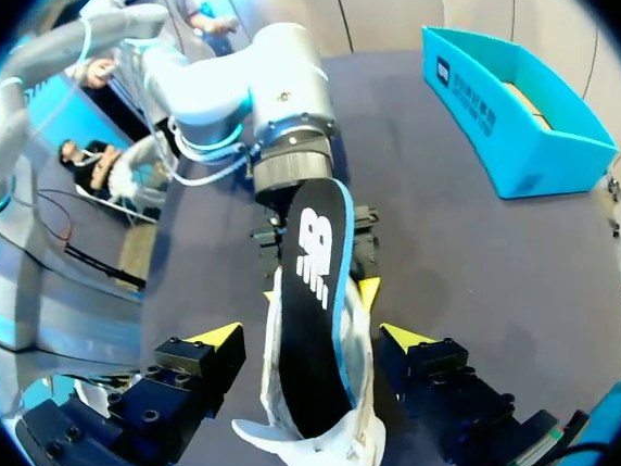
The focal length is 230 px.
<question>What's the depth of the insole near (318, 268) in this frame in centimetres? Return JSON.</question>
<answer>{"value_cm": 13.7}</answer>
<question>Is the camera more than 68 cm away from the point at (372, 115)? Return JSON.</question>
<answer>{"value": false}</answer>
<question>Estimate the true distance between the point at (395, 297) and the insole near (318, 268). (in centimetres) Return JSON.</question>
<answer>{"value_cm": 15.1}</answer>
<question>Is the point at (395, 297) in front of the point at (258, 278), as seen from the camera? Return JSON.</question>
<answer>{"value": true}</answer>
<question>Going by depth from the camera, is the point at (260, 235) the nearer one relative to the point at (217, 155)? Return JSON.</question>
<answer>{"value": true}</answer>
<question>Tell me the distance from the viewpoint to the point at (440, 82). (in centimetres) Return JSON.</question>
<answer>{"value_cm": 33.0}</answer>
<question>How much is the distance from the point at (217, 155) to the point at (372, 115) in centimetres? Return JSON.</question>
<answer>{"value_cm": 28.6}</answer>
